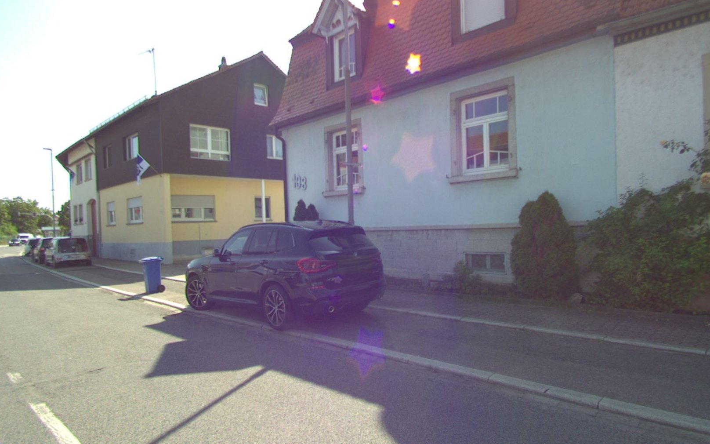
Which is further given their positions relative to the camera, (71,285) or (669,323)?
(71,285)

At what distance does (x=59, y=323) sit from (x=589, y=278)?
964 centimetres

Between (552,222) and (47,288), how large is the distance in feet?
49.1

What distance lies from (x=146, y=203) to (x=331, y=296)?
59.5ft

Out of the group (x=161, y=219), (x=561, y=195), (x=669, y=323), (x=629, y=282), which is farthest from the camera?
(x=161, y=219)

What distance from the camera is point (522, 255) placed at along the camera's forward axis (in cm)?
785

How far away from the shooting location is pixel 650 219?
22.6ft

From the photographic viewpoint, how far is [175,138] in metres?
20.4

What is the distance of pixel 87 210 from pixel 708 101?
32.1 m

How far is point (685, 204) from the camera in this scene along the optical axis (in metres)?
6.72

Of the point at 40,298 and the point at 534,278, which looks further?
the point at 40,298

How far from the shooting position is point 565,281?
24.9ft

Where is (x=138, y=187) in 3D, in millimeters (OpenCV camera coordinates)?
(-11107, -1706, 22142)

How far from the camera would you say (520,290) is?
8548mm

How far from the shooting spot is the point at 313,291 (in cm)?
622

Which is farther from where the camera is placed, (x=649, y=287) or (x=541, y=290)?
(x=541, y=290)

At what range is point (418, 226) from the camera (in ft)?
33.8

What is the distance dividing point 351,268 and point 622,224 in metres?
4.40

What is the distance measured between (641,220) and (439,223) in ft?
12.6

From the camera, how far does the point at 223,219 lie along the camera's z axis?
23362mm

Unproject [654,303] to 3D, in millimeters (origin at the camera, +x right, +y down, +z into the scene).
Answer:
(4480, 1184, 6688)

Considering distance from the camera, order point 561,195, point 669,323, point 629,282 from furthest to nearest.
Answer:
point 561,195 > point 629,282 > point 669,323

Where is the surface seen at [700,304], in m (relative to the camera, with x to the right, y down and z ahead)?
(5.23, 1.22, 6.78)
